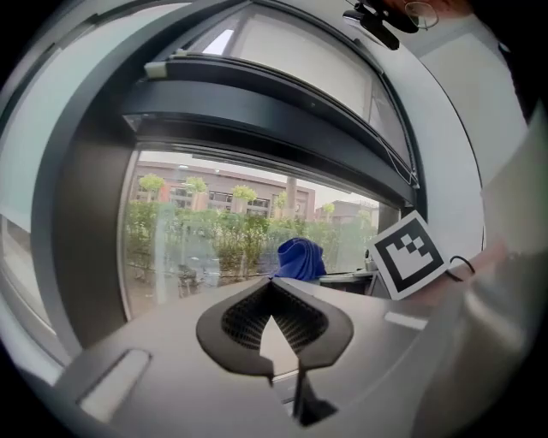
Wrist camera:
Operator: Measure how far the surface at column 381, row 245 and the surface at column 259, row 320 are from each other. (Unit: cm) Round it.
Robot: approx 13 cm
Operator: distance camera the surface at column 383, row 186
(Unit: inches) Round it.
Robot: Looks like 11 in.
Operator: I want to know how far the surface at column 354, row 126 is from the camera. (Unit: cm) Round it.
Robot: Maybe 19 cm.
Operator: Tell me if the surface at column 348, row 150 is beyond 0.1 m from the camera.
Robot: Yes.
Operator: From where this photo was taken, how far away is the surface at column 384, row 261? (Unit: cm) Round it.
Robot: It's roughly 9 cm from the lens.
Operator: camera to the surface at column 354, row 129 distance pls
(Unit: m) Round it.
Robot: About 0.19 m from the camera.
